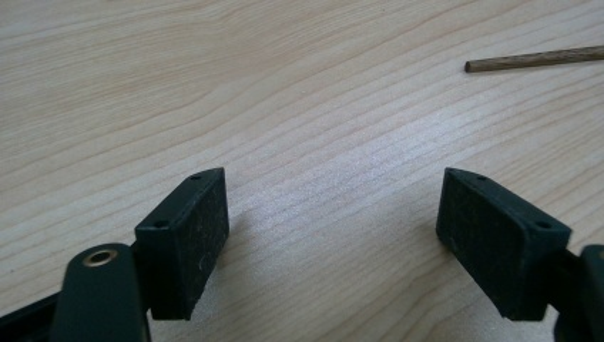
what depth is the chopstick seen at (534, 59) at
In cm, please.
The depth is 14.0 cm.

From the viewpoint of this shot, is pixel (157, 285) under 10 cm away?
Yes.

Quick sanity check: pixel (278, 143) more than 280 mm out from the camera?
No.

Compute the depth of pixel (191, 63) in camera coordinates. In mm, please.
I'd estimate 149 mm.

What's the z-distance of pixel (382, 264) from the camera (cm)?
Maybe 10.1 cm.

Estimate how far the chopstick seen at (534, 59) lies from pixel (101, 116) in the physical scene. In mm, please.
Straight line: 197 mm.

